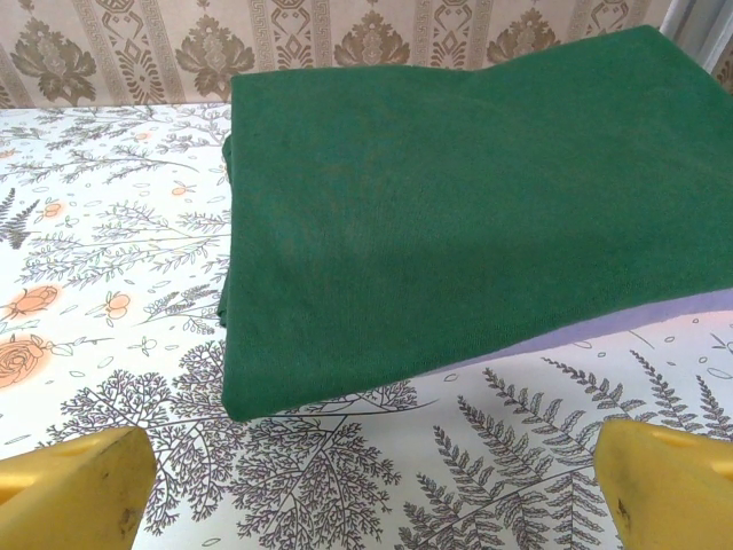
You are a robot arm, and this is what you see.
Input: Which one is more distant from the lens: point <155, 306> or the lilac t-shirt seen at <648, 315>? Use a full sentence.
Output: Measured from the camera, the farther of point <155, 306> and the lilac t-shirt seen at <648, 315> is point <155, 306>.
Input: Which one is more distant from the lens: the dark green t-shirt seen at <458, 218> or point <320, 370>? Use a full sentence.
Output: Measured from the camera, the farther of the dark green t-shirt seen at <458, 218> and point <320, 370> is the dark green t-shirt seen at <458, 218>.
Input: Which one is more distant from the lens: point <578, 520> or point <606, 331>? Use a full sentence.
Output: Measured from the camera, the farther of point <578, 520> and point <606, 331> is point <606, 331>.
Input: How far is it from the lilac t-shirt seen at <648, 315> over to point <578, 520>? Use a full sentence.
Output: From the lilac t-shirt seen at <648, 315> to point <578, 520> it is 86 mm.
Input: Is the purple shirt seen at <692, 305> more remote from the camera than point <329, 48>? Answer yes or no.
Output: no
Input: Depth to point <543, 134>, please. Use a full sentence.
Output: Point <543, 134> appears at a camera distance of 245 mm.
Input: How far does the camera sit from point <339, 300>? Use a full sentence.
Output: The distance from the camera to point <339, 300> comes out to 187 mm.
